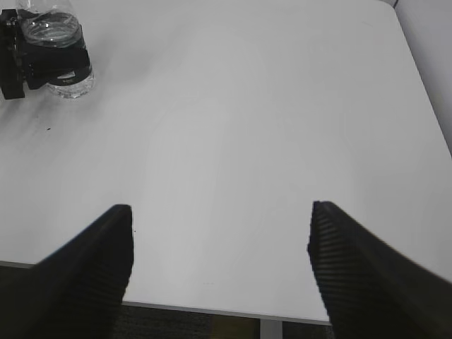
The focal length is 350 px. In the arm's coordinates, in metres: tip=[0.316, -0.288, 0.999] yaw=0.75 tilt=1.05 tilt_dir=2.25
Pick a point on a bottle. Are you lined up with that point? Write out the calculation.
Bottle: at (49, 22)
Where the gripper would land if lowered vertically: (191, 337)
Gap right in the image ~ -0.167 m
Gap up in the image ~ 0.289 m
Image right, in the arm's axes = (cos(yaw), sin(yaw)) = (cos(0.75), sin(0.75)) = (0.732, 0.682)
Image up, in the arm's axes = (-sin(yaw), cos(yaw)) = (-0.682, 0.732)
Move = gap right * image right + gap up * image up = -0.167 * (0.732, 0.682) + 0.289 * (-0.682, 0.732) = (-0.319, 0.098) m
Target = tip + move = (0.316, -0.288) + (-0.319, 0.098) = (-0.003, -0.190) m
Length of the move = sqrt((-0.319)**2 + 0.098**2) = 0.334 m
Lined up (within 0.02 m)? 0.334 >= 0.02, so no
